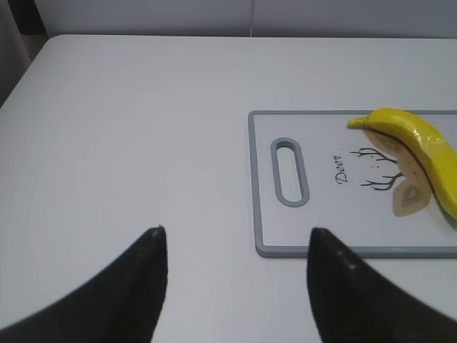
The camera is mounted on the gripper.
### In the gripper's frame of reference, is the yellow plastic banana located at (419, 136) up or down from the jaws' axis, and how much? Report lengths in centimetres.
The up/down offset of the yellow plastic banana located at (419, 136) from the tool axis, in the tool frame, is 5.3 cm down.

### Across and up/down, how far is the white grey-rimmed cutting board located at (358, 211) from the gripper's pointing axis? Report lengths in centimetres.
The sideways and vertical offset from the gripper's axis to the white grey-rimmed cutting board located at (358, 211) is 14.4 cm to the right and 12.4 cm down.

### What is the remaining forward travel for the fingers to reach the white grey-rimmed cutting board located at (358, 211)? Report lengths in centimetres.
Projected onto the approach axis, the distance from the fingertips to the white grey-rimmed cutting board located at (358, 211) comes to 26.0 cm.

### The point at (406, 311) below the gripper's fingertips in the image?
Yes.

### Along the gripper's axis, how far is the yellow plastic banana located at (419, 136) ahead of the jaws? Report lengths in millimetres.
Counting only the direction the gripper points, the yellow plastic banana located at (419, 136) is ahead of the jaw tips by 325 mm.

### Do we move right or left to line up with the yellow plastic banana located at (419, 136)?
From the hand's current position, the yellow plastic banana located at (419, 136) is to the right.

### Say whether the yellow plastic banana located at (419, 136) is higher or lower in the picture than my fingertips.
The yellow plastic banana located at (419, 136) is higher in the picture.

